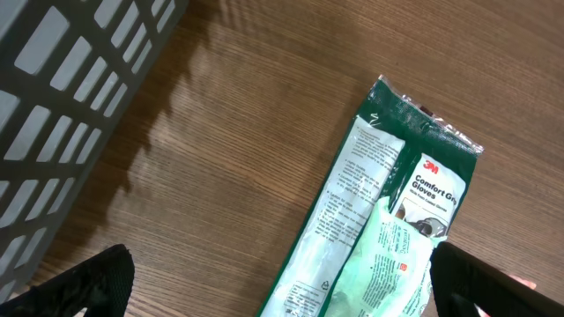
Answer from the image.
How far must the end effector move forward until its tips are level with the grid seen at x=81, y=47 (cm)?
7 cm
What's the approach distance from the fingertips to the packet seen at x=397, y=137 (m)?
0.18 m
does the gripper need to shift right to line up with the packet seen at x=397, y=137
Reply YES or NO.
YES
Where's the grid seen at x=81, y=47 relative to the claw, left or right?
left
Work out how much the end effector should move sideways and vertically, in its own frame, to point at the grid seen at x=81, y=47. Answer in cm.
left 10 cm; up 6 cm
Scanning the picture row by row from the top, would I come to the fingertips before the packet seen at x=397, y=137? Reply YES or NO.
NO
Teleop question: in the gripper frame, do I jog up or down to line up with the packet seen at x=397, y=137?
down
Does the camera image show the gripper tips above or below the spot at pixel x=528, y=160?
below
